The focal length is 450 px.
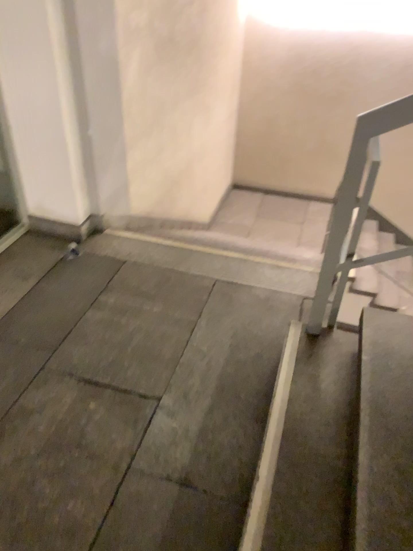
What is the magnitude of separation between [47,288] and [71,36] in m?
1.31

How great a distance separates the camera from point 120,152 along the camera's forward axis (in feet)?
9.63

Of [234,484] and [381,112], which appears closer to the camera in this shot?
[381,112]

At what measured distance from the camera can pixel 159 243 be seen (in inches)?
111

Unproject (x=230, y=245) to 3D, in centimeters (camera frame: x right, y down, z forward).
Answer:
(16, -16, 292)

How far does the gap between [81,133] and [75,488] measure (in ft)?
6.20

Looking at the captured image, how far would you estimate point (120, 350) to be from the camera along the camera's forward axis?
2.10 meters

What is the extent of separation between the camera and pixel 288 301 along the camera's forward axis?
244cm

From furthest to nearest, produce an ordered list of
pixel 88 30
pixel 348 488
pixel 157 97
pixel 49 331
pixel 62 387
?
pixel 157 97 → pixel 88 30 → pixel 49 331 → pixel 62 387 → pixel 348 488

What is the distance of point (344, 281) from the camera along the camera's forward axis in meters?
1.90

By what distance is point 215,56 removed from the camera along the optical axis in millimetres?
4887

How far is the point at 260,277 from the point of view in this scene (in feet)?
8.36

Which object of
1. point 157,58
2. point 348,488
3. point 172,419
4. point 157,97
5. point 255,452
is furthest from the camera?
point 157,97

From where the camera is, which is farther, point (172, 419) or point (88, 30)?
point (88, 30)

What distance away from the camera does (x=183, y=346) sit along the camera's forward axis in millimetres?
2133

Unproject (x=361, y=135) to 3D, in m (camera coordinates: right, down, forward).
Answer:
(0.56, -0.48, 1.63)

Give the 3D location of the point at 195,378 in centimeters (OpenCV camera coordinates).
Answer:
(-4, 48, 198)

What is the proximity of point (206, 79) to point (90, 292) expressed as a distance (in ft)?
10.5

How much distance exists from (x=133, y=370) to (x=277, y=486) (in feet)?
2.72

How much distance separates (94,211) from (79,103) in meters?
0.68

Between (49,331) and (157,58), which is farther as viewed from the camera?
(157,58)

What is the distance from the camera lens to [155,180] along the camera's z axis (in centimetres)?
405

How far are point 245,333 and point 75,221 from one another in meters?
1.31
